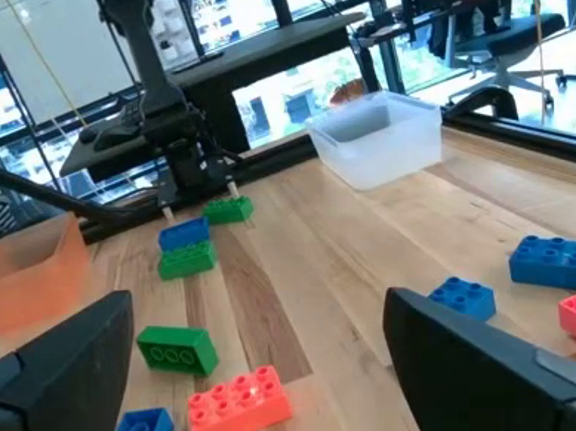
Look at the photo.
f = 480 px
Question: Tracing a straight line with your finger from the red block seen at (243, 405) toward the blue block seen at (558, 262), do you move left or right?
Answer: Right

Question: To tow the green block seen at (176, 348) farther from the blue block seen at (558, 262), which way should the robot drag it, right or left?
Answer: Left

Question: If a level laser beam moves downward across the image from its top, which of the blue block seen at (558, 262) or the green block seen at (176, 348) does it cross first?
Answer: The blue block

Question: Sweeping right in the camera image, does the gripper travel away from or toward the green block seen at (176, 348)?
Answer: Away from

